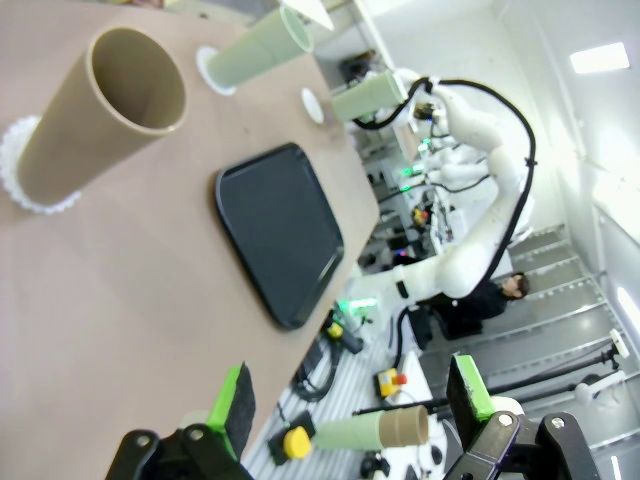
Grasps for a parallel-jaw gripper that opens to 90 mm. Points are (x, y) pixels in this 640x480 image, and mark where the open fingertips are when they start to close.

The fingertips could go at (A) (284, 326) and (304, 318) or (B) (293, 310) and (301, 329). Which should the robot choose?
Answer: B

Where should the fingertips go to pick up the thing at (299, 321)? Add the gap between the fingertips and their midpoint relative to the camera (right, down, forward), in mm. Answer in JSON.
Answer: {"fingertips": [[225, 161], [233, 180]], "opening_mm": 30, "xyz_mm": [-130, -110, 516]}

